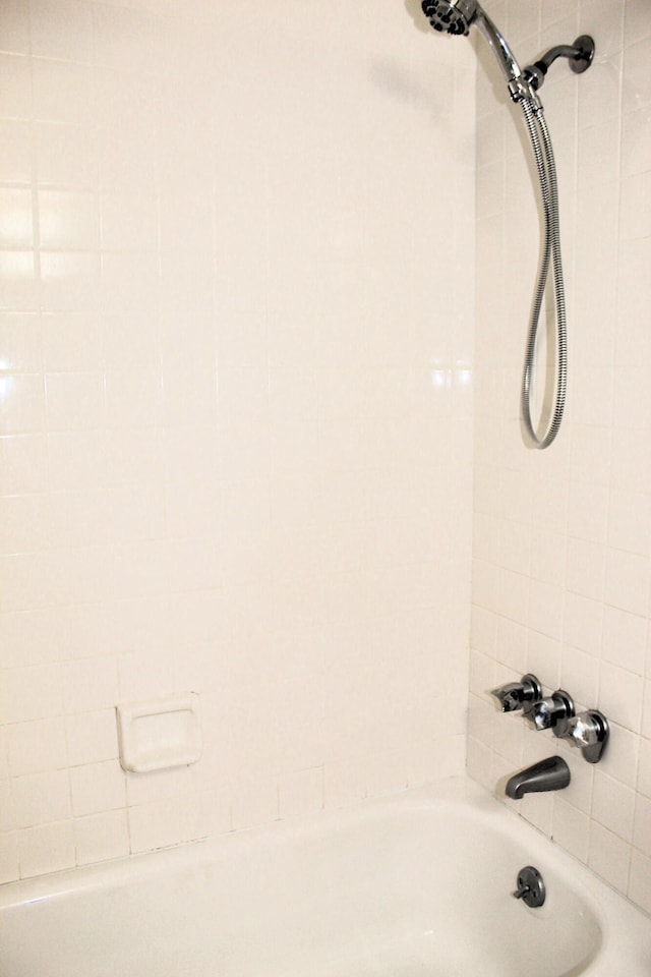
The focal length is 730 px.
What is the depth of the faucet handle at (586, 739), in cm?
139.7
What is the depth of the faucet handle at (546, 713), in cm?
147.5
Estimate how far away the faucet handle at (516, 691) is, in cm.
157.0
